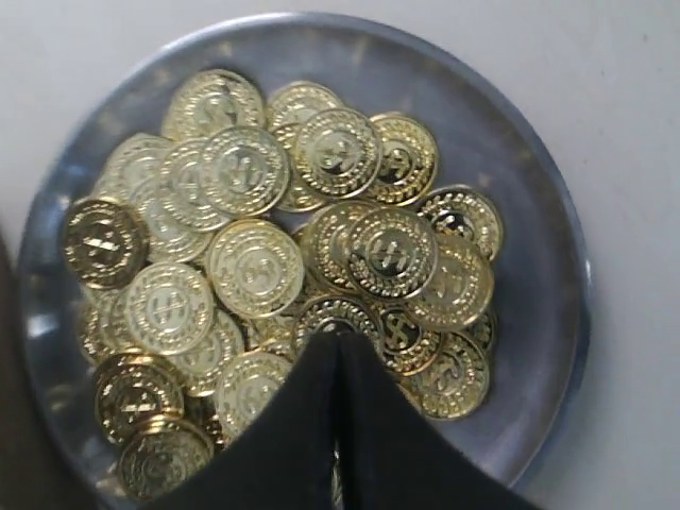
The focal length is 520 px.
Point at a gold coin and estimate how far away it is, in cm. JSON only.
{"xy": [104, 244], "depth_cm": 19.8}
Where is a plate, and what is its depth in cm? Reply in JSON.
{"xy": [384, 69], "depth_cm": 18.8}
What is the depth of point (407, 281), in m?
0.188
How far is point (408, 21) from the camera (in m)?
0.193
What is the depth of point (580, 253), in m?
0.178
